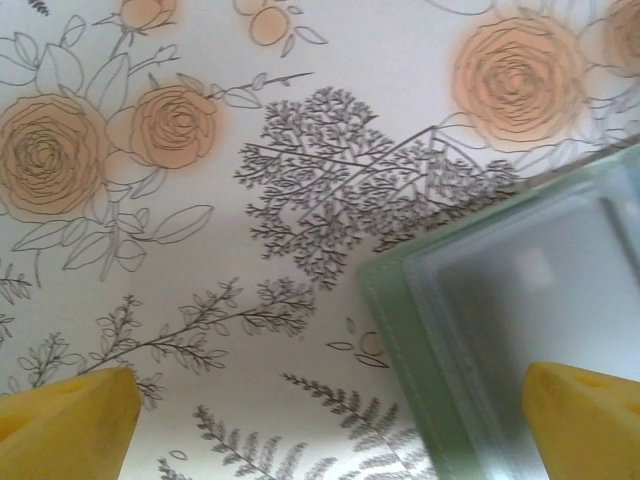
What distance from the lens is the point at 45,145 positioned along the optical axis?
0.398 feet

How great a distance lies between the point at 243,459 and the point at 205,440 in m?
0.013

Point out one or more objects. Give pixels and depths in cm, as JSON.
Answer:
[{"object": "flowery desk", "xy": [200, 249], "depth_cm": 11.9}, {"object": "holder", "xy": [519, 300], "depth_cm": 11.1}]

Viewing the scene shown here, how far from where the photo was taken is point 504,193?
0.381 ft

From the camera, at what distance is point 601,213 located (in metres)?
0.111

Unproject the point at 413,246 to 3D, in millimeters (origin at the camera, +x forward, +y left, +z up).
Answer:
(116, -27, -2)

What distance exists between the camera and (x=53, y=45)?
0.122m

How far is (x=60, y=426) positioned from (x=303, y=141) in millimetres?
90

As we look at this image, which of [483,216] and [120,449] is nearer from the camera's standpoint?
[120,449]

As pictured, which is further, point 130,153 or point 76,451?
point 130,153

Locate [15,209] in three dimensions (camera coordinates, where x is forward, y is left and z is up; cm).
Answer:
(12.1, 9.7, 1.0)

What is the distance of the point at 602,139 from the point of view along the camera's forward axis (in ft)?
0.379

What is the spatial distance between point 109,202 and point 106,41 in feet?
0.167

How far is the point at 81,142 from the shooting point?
0.397 ft

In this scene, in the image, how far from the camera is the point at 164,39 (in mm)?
121

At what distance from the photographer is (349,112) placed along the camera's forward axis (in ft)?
0.388

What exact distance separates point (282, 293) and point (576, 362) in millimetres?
87
